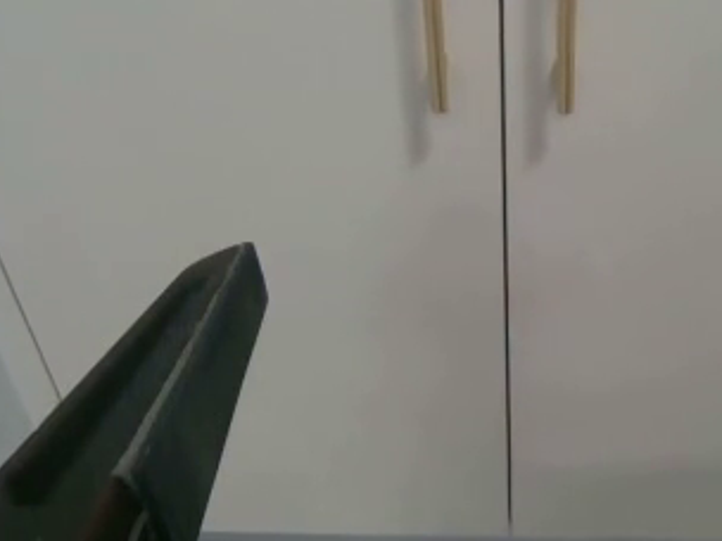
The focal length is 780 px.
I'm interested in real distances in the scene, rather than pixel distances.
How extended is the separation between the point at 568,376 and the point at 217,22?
37.4 centimetres

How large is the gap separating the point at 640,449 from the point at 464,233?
0.27 m

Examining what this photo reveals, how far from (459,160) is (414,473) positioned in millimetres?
319

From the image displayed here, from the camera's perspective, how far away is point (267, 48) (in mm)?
527

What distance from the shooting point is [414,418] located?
26.76 inches

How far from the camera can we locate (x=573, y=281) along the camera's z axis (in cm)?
57.6

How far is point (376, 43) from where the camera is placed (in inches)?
20.07

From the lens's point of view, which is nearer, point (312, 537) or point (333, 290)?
point (333, 290)

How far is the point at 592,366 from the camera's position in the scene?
0.61 m

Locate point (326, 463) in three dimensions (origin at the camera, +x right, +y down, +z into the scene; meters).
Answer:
(-0.030, 0.180, 0.730)

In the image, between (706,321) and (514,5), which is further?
(706,321)

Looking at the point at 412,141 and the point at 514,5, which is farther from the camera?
the point at 412,141

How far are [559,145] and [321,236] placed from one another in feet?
0.62

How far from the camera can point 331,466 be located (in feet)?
2.40

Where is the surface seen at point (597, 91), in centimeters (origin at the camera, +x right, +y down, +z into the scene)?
(15.6, -11.9, 49.7)

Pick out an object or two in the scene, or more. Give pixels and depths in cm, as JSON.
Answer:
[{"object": "double cupboard doors", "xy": [499, 219], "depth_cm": 56.1}]

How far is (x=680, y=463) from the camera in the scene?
0.66 meters

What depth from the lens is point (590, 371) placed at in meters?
0.62
